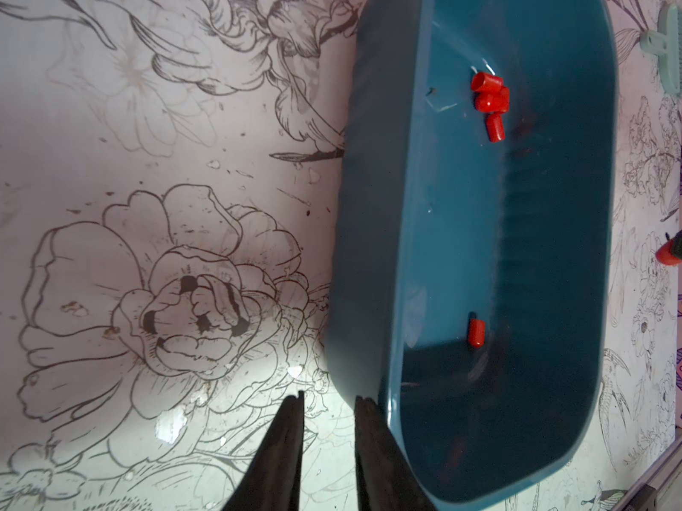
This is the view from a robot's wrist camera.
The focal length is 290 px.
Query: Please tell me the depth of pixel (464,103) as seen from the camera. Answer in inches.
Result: Around 7.8 inches.
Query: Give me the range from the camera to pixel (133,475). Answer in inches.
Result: Around 4.2 inches.
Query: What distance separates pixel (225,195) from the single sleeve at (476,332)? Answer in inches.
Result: Around 7.1 inches.
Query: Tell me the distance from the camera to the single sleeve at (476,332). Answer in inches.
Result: Around 8.0 inches.
